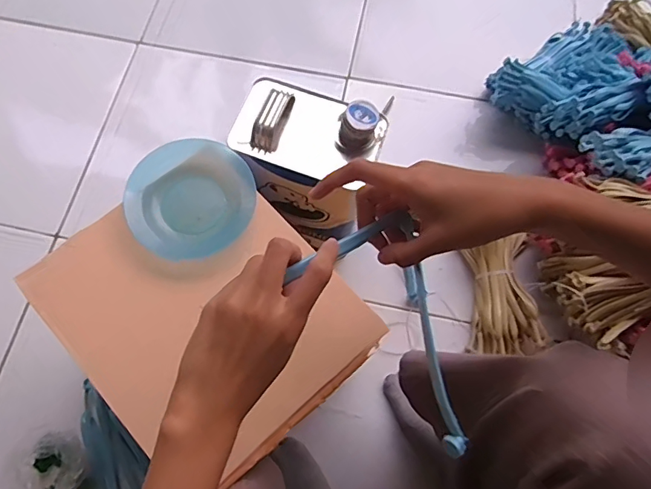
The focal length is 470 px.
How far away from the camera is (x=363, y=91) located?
81.8cm

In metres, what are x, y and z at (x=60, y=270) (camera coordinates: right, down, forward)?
(-0.269, 0.026, 0.454)

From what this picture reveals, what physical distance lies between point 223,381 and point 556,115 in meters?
0.64

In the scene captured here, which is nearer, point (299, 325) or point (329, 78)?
point (299, 325)

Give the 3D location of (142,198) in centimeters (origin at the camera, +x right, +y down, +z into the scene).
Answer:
(-18.4, -4.6, 45.5)

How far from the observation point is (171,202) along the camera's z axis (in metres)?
0.47

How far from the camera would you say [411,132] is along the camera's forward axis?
0.86 m

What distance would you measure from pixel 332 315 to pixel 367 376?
0.25 metres

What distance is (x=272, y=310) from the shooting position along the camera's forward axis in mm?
284

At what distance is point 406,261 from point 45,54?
0.94 meters

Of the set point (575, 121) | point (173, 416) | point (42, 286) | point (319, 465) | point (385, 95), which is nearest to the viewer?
point (173, 416)

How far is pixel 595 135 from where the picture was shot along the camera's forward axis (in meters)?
0.66

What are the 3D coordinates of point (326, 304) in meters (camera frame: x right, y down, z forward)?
(0.000, 0.058, 0.451)

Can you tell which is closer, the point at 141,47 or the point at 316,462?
the point at 316,462

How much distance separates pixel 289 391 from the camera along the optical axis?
1.464 feet

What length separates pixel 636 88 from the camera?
68.4cm

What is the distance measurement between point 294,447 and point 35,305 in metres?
0.36

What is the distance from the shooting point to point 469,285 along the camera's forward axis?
2.296 feet

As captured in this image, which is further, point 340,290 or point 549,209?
point 340,290

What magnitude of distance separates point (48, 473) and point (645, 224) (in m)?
0.70

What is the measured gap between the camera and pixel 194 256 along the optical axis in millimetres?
463

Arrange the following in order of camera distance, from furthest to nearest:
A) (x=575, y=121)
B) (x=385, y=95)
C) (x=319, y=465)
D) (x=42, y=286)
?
(x=385, y=95) → (x=575, y=121) → (x=319, y=465) → (x=42, y=286)

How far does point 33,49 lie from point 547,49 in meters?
0.97
